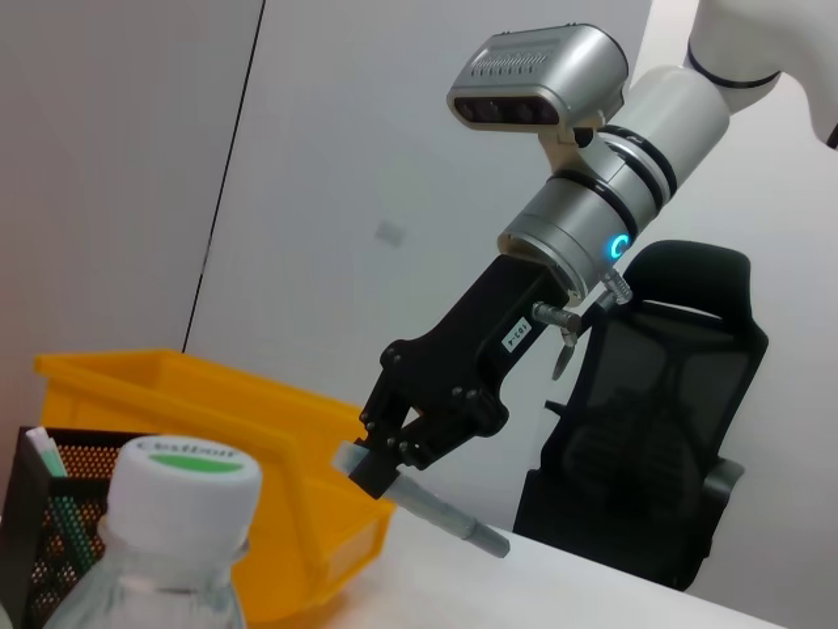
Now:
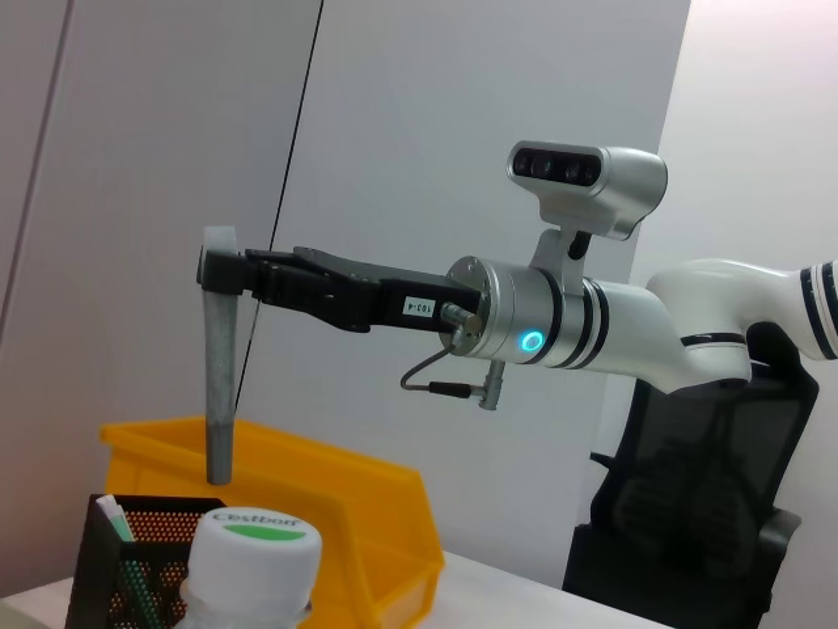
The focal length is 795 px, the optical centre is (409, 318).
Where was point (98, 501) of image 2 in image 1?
[28, 433]
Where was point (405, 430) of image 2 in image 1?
[360, 372]
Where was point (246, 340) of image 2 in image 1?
[197, 273]
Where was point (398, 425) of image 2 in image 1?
[353, 366]
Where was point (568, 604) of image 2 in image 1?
[520, 547]
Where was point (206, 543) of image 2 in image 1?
[127, 474]
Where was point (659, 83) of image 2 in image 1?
[632, 19]
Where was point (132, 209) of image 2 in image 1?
[71, 126]
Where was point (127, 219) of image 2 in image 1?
[66, 137]
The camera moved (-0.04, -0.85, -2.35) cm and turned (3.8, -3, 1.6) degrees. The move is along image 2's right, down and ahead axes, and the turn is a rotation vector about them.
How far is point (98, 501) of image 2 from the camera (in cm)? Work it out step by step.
Match in image 1: (28, 433)
Lens distortion: small
Corrected for the turn = (28, 433) rotated by (-3.8, 3, -1.6) degrees = (78, 494)
Shift in x = 78 − 98 = -20 px
Pixels from centre = 78 − 409 = -331 px
Depth = (focal length × move right − pixels from centre × move ahead) ÷ shift = (795 × (-0.04) − (-331) × (-2.35)) ÷ (-20) = (-31.8 − 777.85) ÷ (-20) = -809.65 ÷ (-20) = 40.5 cm
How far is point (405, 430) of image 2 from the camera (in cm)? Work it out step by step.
Match in image 1: (360, 372)
Lens distortion: small
Corrected for the turn = (360, 372) rotated by (-3.8, 3, -1.6) degrees = (404, 426)
Shift in y = 426 − 430 = -4 px, too small to triangulate
Estimated depth ≈ 88.4 cm
